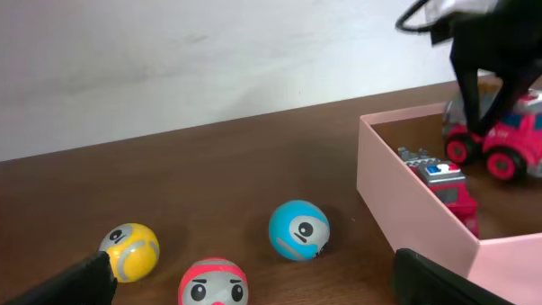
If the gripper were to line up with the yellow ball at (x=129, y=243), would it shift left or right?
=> left
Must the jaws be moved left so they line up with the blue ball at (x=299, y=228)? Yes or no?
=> no
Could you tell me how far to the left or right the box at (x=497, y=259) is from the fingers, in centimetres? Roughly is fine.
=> right by 15
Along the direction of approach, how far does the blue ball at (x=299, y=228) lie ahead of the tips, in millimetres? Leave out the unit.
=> 140
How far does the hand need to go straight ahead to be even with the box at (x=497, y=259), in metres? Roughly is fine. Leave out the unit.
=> 0.06
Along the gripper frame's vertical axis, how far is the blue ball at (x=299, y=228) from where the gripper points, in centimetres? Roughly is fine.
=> down by 10
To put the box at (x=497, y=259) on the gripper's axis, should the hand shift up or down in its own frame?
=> down
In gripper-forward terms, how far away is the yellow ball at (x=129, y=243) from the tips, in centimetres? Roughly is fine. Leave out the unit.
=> 14
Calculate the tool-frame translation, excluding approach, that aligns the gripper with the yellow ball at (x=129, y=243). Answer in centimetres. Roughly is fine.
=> left by 12 / down by 12
